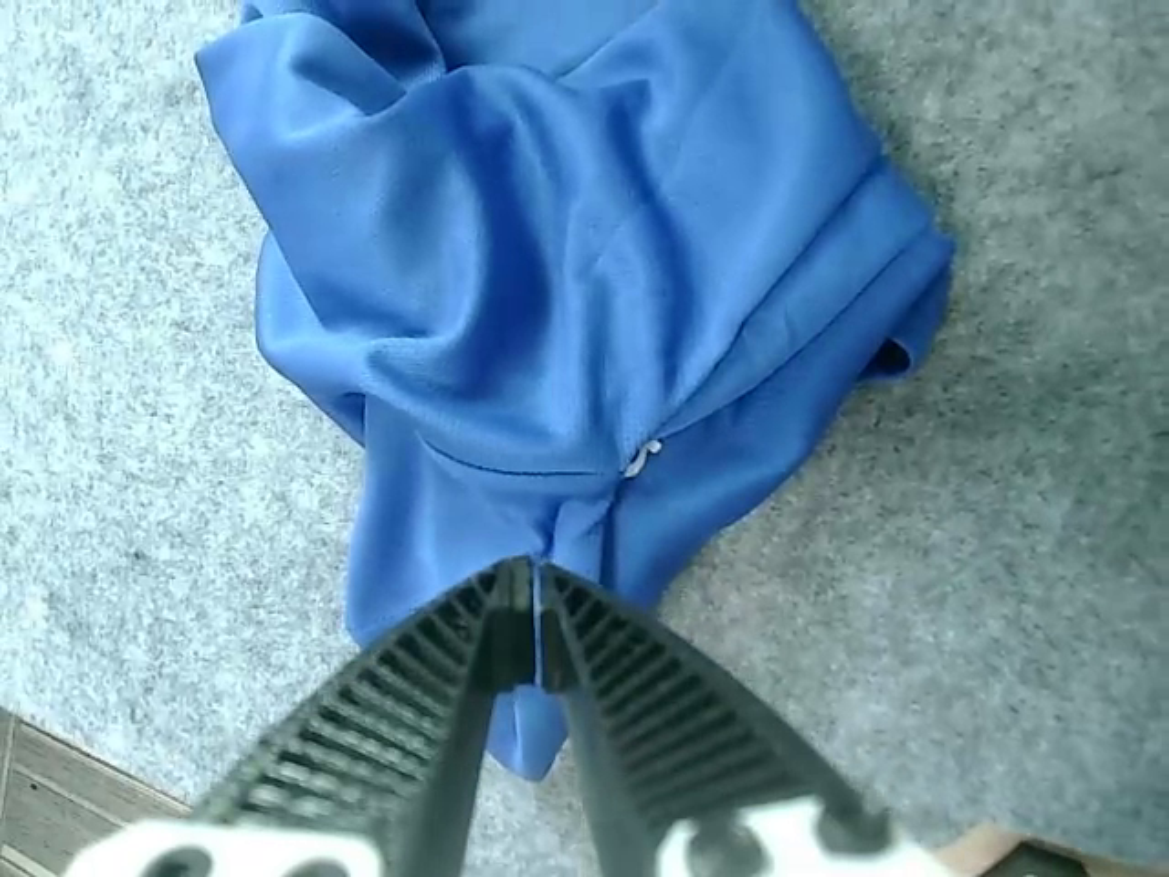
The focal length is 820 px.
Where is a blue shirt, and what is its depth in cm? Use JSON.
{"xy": [567, 274], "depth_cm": 18.9}
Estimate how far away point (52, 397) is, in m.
0.304
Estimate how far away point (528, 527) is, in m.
0.184
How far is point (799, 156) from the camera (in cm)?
17.7
